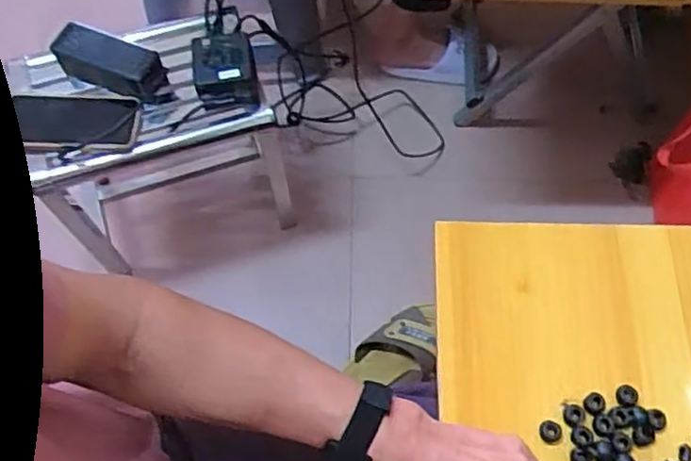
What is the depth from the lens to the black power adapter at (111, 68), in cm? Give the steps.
Edges: (49, 49), (172, 90)
Actual size across the line of sight ≈ 16.6 cm
Size in pixels = sqrt((172 - 49)^2 + (90 - 49)^2) = 130 px
Focal length ≈ 670 px
Distance = focal length * actual size / size in pixels = 670 * 16.6 / 130 = 85.6 cm
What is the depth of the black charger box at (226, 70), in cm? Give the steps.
Edges: (225, 33), (225, 108)
Actual size across the line of sight ≈ 9.8 cm
Size in pixels = 108 - 33 = 75 px
Distance = focal length * actual size / size in pixels = 670 * 9.8 / 75 = 87.5 cm
